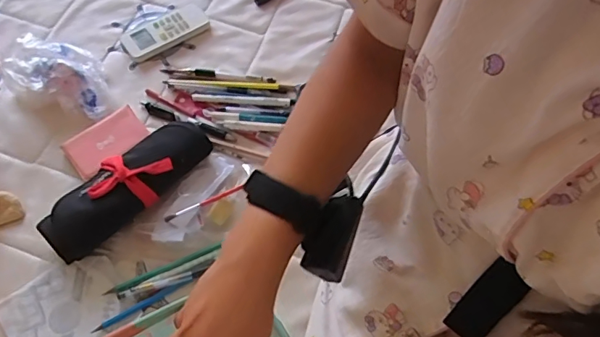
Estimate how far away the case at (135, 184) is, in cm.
57.5
